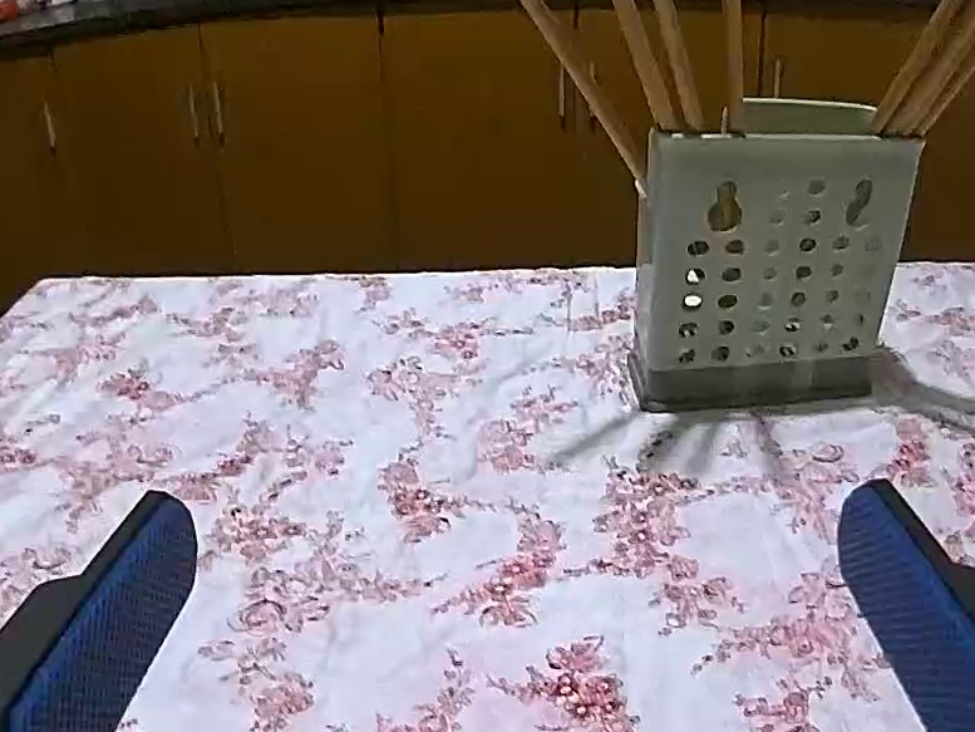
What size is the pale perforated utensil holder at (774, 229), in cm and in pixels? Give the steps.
Physical size: about 15.7 cm
Edges: (770, 404), (784, 99)
Size in pixels = sqrt((784 - 770)^2 + (404 - 99)^2) = 305 px
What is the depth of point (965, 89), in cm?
149.3
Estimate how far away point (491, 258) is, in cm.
165.3
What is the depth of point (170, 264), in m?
1.65
